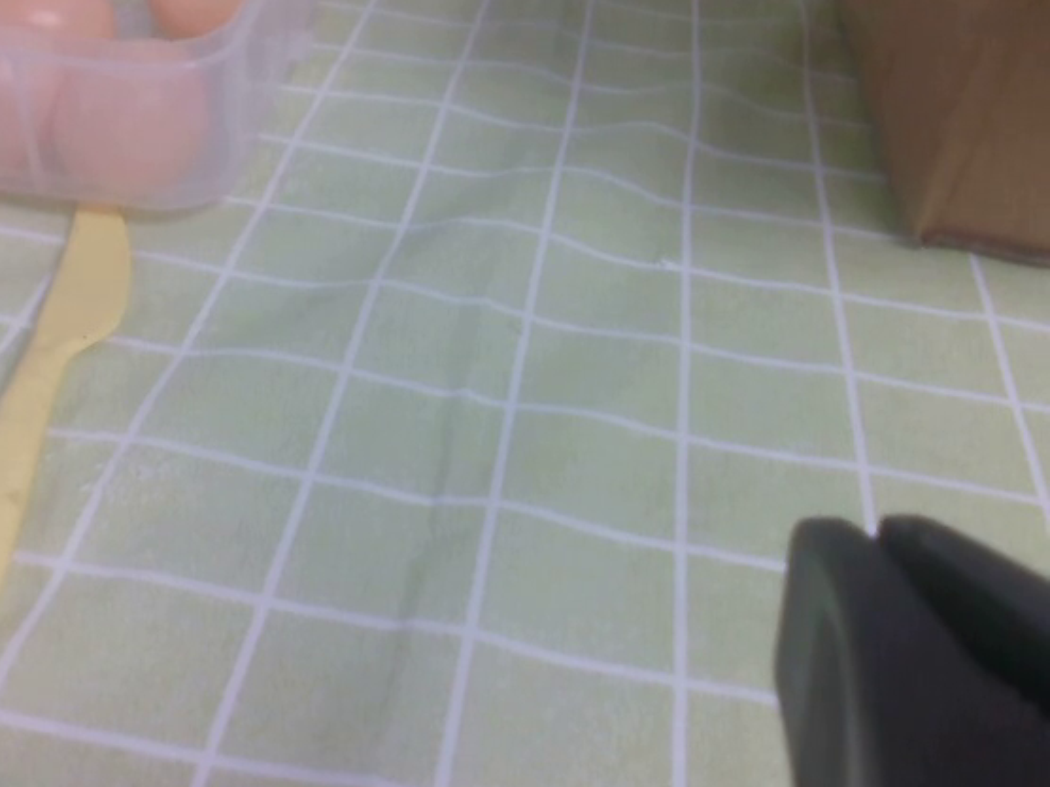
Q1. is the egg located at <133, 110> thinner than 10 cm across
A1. yes

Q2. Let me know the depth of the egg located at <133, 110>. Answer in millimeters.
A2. roughly 337 mm

